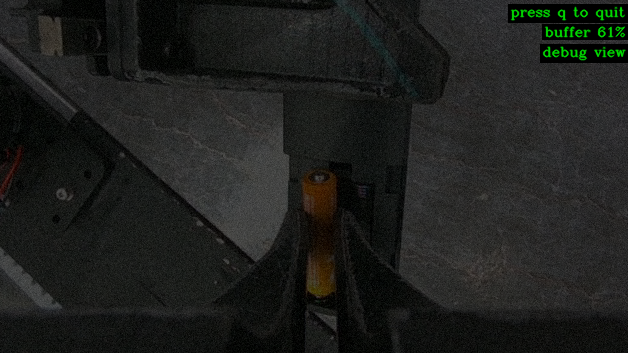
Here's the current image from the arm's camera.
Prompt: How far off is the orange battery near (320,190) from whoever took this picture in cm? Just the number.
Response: 13.8

